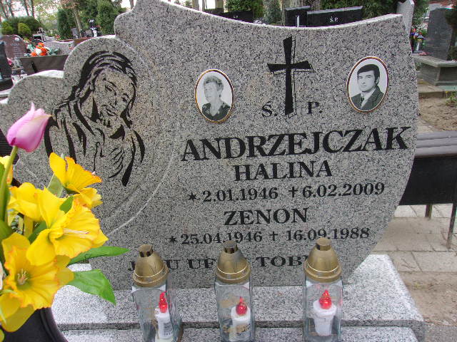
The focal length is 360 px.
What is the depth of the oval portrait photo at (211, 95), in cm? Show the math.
Opposite edges: (214, 68), (214, 122)
Real span: about 14.7 cm
Apparent span = 122 - 68 = 54 px
Distance = focal length * real span / apparent span = 360 * 14.7 / 54 = 98.0 cm
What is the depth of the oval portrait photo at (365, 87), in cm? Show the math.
Opposite edges: (367, 56), (367, 112)
Real span: about 14.4 cm
Apparent span = 112 - 56 = 56 px
Distance = focal length * real span / apparent span = 360 * 14.4 / 56 = 92.6 cm
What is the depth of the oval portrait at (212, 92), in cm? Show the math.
Opposite edges: (214, 69), (214, 122)
Real span: about 14.7 cm
Apparent span = 122 - 69 = 53 px
Distance = focal length * real span / apparent span = 360 * 14.7 / 53 = 99.8 cm
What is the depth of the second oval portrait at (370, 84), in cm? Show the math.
Opposite edges: (368, 56), (368, 112)
Real span: about 14.4 cm
Apparent span = 112 - 56 = 56 px
Distance = focal length * real span / apparent span = 360 * 14.4 / 56 = 92.6 cm
